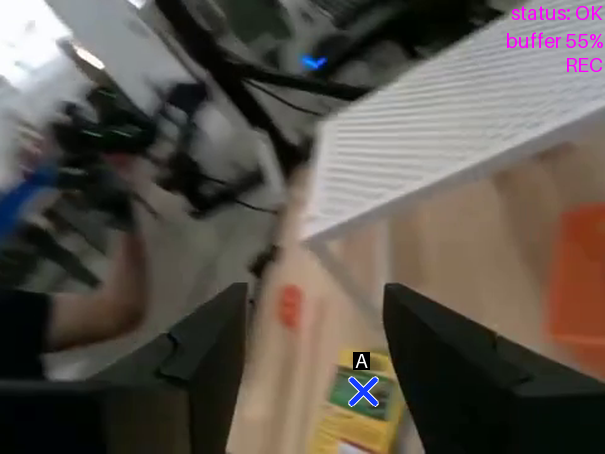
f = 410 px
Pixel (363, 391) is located 27.9 cm from the end effector's fingertips.
